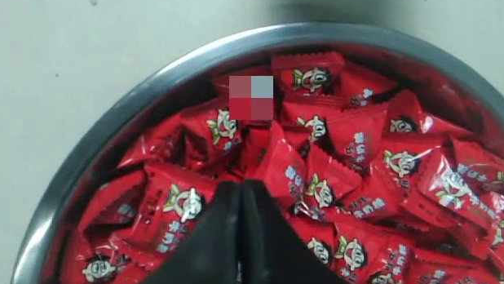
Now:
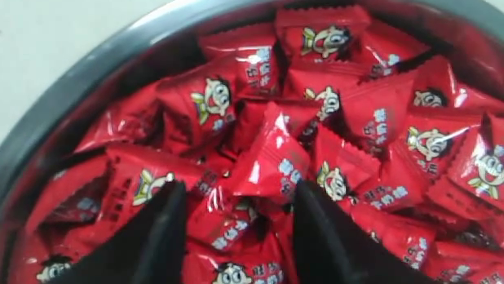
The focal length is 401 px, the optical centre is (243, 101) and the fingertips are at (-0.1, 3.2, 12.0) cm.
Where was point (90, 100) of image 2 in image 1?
[129, 127]
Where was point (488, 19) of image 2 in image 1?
[442, 62]
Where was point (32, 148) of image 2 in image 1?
[86, 163]
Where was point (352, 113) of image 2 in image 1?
[336, 136]
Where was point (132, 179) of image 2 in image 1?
[163, 191]
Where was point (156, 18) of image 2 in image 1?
[179, 64]
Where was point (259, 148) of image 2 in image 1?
[269, 159]
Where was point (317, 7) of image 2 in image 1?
[303, 54]
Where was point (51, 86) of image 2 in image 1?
[103, 116]
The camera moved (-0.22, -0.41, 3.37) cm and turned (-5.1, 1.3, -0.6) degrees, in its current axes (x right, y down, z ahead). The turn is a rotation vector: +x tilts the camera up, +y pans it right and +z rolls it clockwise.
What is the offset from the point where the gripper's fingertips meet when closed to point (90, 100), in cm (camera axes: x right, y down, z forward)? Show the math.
In image 1: (129, 127)
Lens distortion: small
Without the rotation = (129, 127) rotated by (5.1, -1.3, 0.6) degrees = (119, 90)
Parallax in x = 119 - 90 = 29 px
Pixels from centre = 119 - 243 = -124 px
Depth = (focal length × move right - pixels from centre × move ahead) / parallax = (401 × (-0.22) - (-124) × 3.37) / 29 = (-88.22 - (-417.88)) / 29 = 329.66 / 29 = 11.4 cm
Right of the camera = (x - centre x) × depth / focal length = (90 - 243) × 11.4 / 401 = -4.3 cm
Down from the camera = (y - centre y) × depth / focal length = (100 - 101) × 11.4 / 401 = 0.0 cm
From the fingertips = (right, down, depth) - fingertips = (-4.3, 0.0, 11.4) - (-0.1, 3.2, 12.0) = (-4.2, -3.2, -0.6) cm
Between the fingers? no
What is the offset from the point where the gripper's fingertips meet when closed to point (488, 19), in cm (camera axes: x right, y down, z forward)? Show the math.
In image 1: (442, 62)
Lens distortion: small
Without the rotation = (442, 62) rotated by (5.1, -1.3, 0.6) degrees = (434, 28)
Parallax in x = 434 - 488 = -54 px
Pixels from centre = 434 - 243 = 191 px
Depth = (focal length × move right - pixels from centre × move ahead) / parallax = (401 × (-0.22) - 191 × 3.37) / (-54) = (-88.22 - 643.67) / (-54) = -731.89 / (-54) = 13.6 cm
Right of the camera = (x - centre x) × depth / focal length = (488 - 243) × 13.6 / 401 = 8.3 cm
Down from the camera = (y - centre y) × depth / focal length = (19 - 101) × 13.6 / 401 = -2.8 cm
From the fingertips = (right, down, depth) - fingertips = (8.3, -2.8, 13.6) - (-0.1, 3.2, 12.0) = (8.4, -6.0, 1.6) cm
Between the fingers? no
